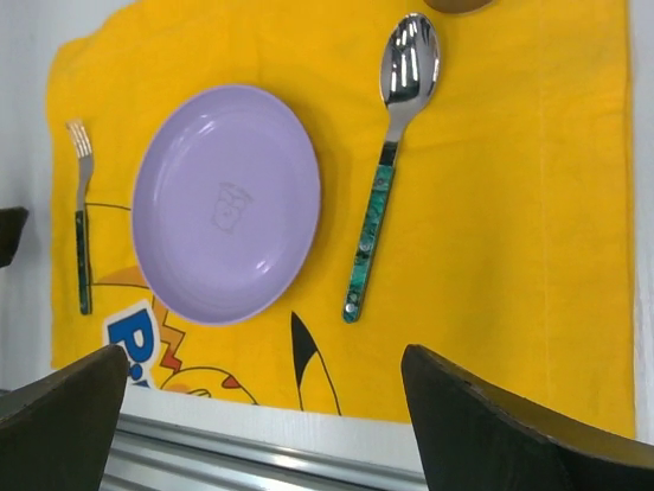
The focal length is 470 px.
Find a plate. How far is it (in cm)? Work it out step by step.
Position in the image: (225, 202)
Edge pixels: (225, 85), (225, 324)
Size in pixels = 324 - 85 = 239 px
True size ≈ 19.7 cm
Depth = focal length × true size / size in pixels = 470 × 19.7 / 239 = 38.7 cm
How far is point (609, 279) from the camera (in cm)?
26.2
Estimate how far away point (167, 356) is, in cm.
44.9
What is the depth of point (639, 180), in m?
0.256
